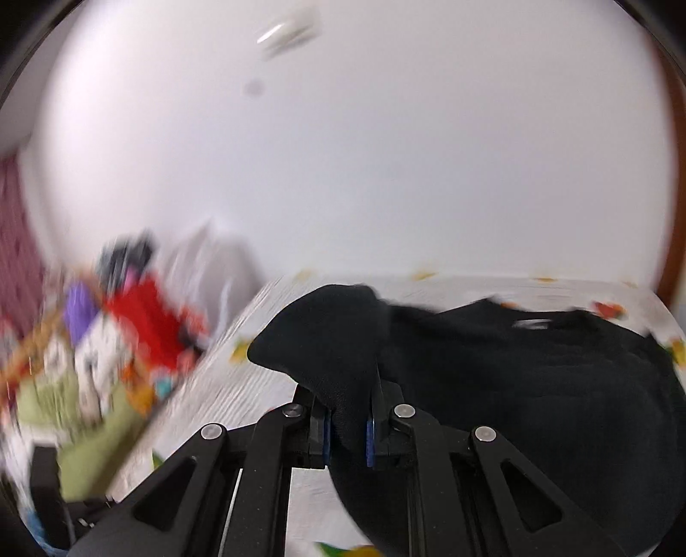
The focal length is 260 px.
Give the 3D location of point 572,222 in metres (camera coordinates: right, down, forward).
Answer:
(0.398, -0.121, 0.341)

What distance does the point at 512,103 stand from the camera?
278mm

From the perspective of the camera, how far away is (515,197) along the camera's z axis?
1.187 feet

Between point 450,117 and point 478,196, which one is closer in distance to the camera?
point 450,117

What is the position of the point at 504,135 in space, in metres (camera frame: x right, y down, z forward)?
(0.241, -0.242, 0.313)

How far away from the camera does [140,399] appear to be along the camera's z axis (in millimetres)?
432

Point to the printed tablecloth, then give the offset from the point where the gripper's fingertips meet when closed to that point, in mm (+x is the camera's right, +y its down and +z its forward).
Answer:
(240, 385), offset (-158, 101, 210)

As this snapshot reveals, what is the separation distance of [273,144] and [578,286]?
2.073 ft

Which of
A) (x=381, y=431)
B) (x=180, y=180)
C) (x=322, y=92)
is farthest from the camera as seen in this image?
(x=180, y=180)

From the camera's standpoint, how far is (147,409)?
16.33 inches

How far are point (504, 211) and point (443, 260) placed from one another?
145mm

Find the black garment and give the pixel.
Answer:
[514,385]

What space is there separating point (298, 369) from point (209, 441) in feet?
0.145

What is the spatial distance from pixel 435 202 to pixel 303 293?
0.292 m

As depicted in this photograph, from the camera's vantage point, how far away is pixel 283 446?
0.063 m

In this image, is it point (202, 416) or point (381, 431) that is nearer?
point (381, 431)

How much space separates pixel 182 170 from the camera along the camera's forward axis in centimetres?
50.0

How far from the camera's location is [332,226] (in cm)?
48.8

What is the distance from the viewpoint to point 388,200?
433mm
